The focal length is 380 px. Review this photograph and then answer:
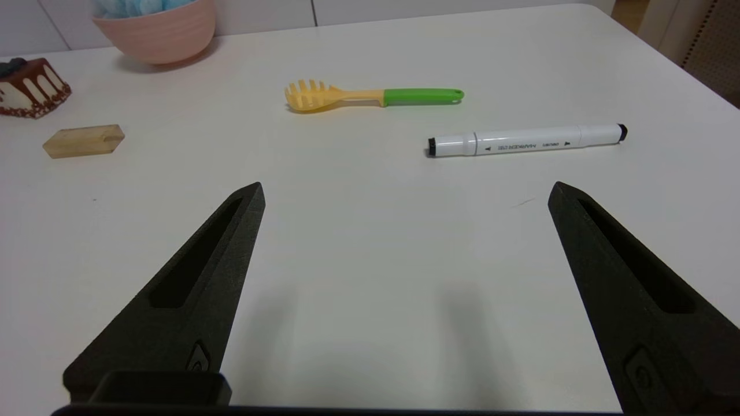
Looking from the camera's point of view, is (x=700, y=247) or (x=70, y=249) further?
(x=70, y=249)

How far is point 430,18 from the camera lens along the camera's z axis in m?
0.551

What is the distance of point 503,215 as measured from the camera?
0.253 m

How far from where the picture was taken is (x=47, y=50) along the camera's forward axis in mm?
604

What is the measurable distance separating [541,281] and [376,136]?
0.621ft

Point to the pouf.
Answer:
(136, 6)

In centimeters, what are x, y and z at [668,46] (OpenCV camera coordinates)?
(91.4, -50.8, 114.9)

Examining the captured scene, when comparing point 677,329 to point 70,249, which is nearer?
point 677,329

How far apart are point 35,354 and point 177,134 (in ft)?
0.754

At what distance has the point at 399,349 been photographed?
0.192 meters

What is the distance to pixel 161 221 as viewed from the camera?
28.2 centimetres

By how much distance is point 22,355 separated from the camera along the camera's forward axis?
0.211m

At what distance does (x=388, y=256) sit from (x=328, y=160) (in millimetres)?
117

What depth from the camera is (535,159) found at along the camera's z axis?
11.56 inches

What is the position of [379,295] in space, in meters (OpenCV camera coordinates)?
(0.004, 0.049, 0.217)

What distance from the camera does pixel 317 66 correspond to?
463mm

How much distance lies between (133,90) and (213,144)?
20.8cm
